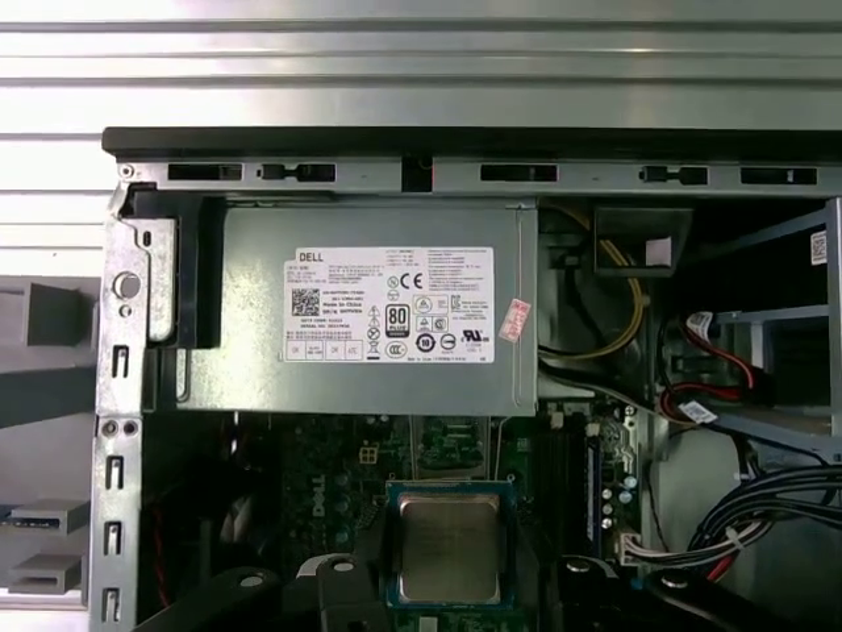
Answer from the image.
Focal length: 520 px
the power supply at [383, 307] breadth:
3 inches.
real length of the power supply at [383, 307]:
4 inches.
